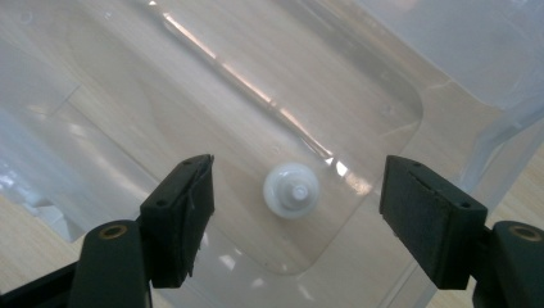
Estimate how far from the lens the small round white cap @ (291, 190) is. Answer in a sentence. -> It's about 20.2 cm away.
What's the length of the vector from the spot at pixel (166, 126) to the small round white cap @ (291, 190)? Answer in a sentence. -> It's about 10.3 cm.
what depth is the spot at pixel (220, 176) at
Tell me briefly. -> Looks like 20.4 cm.
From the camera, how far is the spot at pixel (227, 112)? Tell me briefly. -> 20.8 cm or so.
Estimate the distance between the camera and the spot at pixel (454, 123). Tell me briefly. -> Looks like 21.6 cm.
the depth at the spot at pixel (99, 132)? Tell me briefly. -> Roughly 20.2 cm.
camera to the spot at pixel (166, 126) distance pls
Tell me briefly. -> Roughly 20.5 cm.
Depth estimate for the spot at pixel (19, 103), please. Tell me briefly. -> Estimated at 20.1 cm.
